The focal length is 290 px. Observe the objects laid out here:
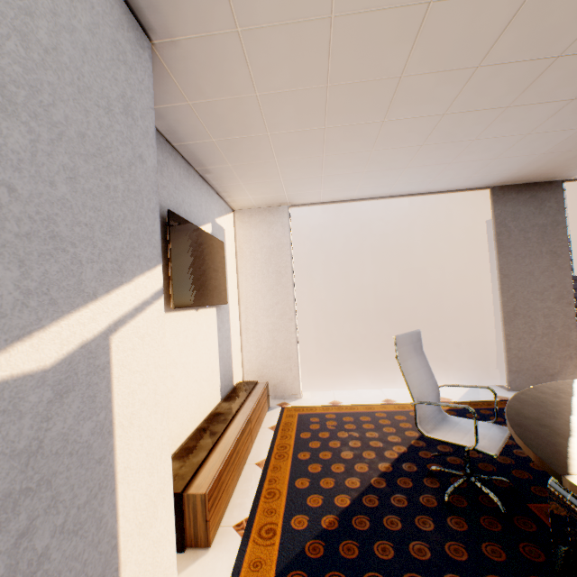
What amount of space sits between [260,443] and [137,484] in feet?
6.84

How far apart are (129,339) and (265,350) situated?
336 cm

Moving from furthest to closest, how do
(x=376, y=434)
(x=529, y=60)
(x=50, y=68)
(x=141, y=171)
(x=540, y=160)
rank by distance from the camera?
(x=540, y=160) > (x=376, y=434) > (x=529, y=60) > (x=141, y=171) > (x=50, y=68)

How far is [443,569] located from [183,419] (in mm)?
2037

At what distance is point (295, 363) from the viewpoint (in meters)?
4.46

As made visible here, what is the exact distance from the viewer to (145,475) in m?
1.30

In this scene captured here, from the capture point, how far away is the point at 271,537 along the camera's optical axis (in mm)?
1863

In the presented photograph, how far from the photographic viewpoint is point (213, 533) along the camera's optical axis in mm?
1859

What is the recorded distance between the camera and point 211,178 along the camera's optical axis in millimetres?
3400

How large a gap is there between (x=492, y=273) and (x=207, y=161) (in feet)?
14.1

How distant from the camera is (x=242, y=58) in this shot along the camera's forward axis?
174 centimetres

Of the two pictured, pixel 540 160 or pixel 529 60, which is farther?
pixel 540 160

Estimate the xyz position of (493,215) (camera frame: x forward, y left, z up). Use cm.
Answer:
(426, -303, 109)

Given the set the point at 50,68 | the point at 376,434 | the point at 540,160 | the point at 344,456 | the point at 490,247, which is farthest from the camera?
the point at 490,247

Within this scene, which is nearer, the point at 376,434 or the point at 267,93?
the point at 267,93

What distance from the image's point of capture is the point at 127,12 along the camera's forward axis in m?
1.40

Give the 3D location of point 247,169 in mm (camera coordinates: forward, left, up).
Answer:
(3203, 455, 1326)

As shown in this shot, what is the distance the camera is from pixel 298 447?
9.72 feet

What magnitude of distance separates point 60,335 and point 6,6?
37.6 inches

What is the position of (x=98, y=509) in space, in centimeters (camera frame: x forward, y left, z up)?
(102, 67, -78)

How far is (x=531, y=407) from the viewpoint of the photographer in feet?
6.00

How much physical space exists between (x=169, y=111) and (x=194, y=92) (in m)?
0.30

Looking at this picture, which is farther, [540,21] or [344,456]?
[344,456]
